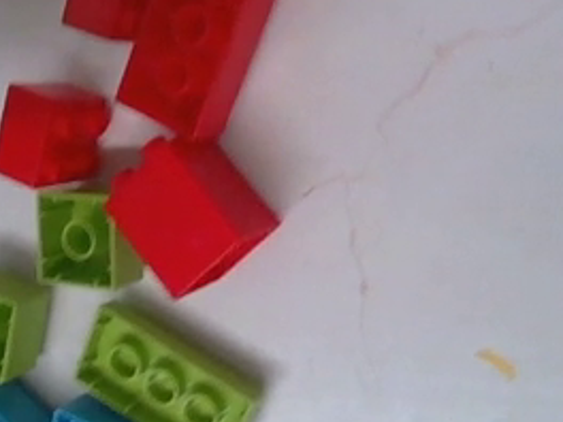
Is the point at <493, 118> nearer to the camera than the point at <103, 73>, or the other way round?
the point at <493, 118>
What distance separates the point at <15, 401> from the camera?
30.9 cm
camera to the point at <384, 65> distance pls
25.4 cm
How far is the point at <451, 280> from me, looking through this camera?
25.5 cm
What is the Euclidean distance between the point at <15, 401> and the point at <493, 118>?
19.8 cm
Quick check: how far is the point at <103, 73> from the point at <451, 280>?
13.7 cm
Could you estimate how far the point at <399, 295> is from the camera?
26.1 cm
camera to the point at <239, 141> distance pls
27.4 cm
